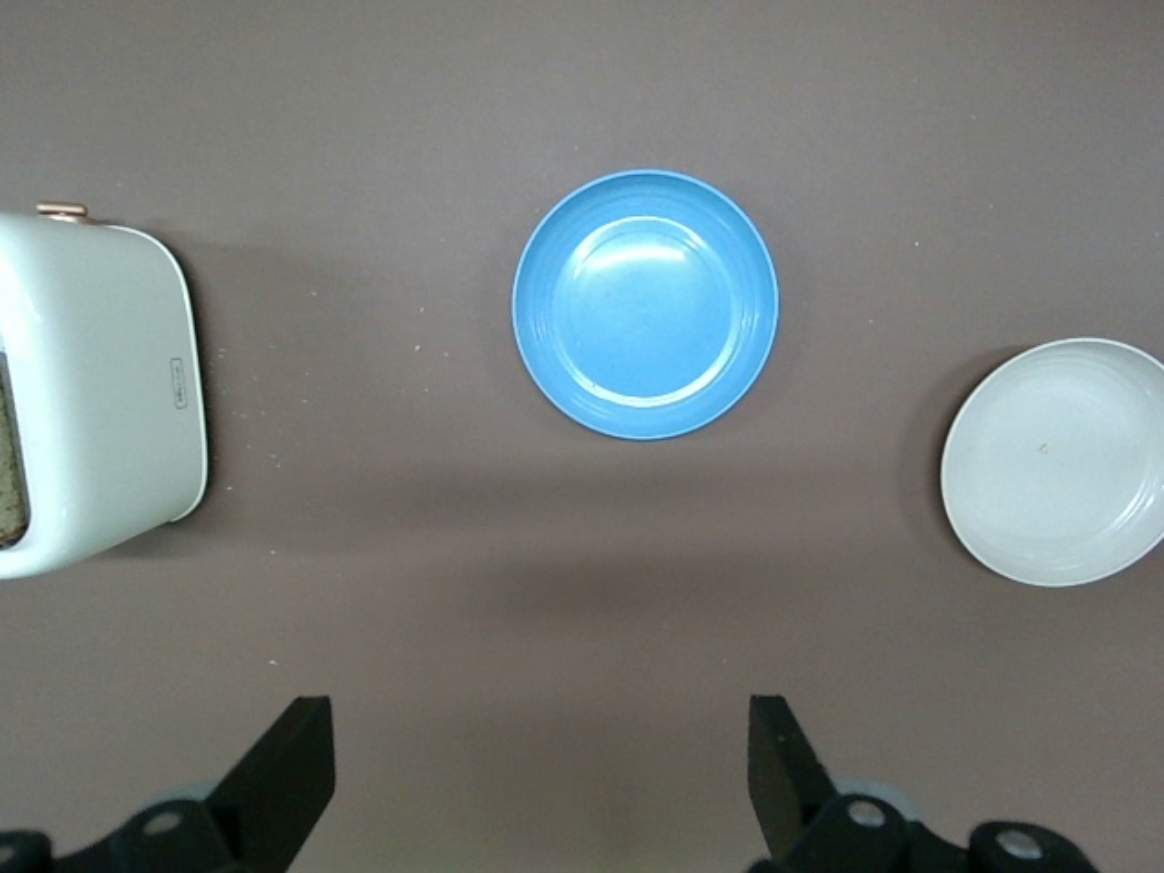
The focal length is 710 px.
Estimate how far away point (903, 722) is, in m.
0.607
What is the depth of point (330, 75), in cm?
52.2
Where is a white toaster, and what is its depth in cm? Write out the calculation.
Location: (102, 444)
Endpoints: (103, 226), (103, 548)
Span in the image = 548 − 226 = 322 px
Physical span ≈ 21.9 cm
Distance from the camera = focal length × physical span ÷ span in the image = 710 × 21.9 ÷ 322 = 48.3 cm
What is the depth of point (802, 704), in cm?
60.6
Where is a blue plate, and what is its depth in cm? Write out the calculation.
Location: (644, 286)
Endpoints: (645, 171), (645, 439)
Span in the image = 439 − 171 = 268 px
Physical span ≈ 19.9 cm
Distance from the camera = focal length × physical span ÷ span in the image = 710 × 19.9 ÷ 268 = 52.7 cm
